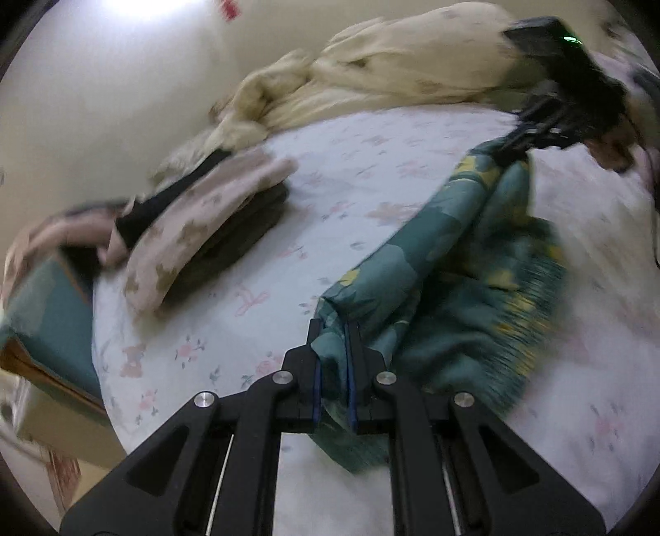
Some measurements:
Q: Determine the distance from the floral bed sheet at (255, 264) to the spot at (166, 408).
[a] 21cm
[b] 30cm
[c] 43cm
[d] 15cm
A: a
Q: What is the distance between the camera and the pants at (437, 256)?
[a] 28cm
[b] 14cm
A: b
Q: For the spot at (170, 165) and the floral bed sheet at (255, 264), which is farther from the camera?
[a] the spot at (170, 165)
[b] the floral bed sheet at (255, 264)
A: a
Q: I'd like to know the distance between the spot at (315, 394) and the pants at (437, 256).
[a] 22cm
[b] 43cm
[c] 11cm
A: c
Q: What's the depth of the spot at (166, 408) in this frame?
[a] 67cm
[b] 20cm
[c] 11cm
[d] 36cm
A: b
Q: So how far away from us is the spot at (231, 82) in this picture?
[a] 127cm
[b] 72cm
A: a
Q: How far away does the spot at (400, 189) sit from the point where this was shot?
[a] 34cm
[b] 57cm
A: a
